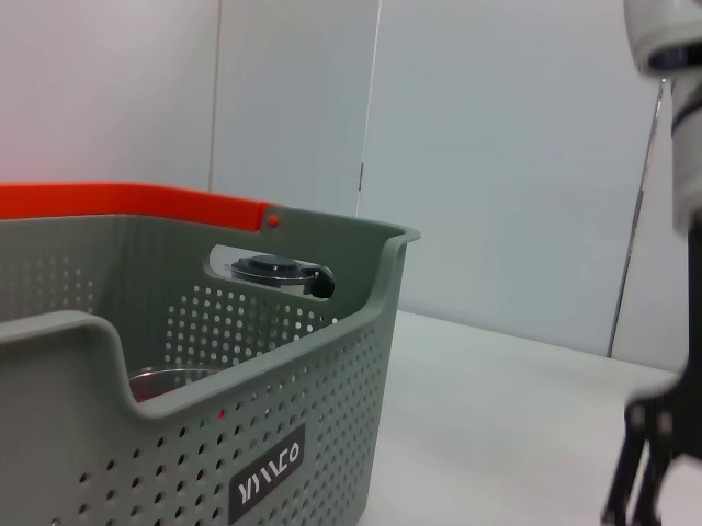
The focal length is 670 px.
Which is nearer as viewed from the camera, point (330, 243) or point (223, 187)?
point (330, 243)

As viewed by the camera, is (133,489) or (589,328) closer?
(133,489)

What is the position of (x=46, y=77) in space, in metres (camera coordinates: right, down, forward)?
(-0.213, -0.137, 0.484)

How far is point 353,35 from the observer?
904mm

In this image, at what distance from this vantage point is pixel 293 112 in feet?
2.59

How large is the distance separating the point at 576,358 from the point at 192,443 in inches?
27.35

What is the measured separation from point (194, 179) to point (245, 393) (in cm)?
42.2

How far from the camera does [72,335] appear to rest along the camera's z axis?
17.7 centimetres

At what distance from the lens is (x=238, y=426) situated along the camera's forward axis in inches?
10.31

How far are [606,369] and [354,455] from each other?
524 millimetres

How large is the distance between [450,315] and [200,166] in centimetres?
46.2

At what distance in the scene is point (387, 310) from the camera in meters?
0.39

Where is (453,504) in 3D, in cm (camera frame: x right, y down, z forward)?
(7.6, 16.5, 46.7)

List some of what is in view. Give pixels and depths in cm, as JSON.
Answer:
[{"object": "dark pot lid", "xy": [268, 267], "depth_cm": 62.4}]

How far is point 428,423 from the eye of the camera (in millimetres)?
597

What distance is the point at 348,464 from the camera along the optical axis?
37.8cm

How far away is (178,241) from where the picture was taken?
515 mm

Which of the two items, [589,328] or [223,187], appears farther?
[589,328]
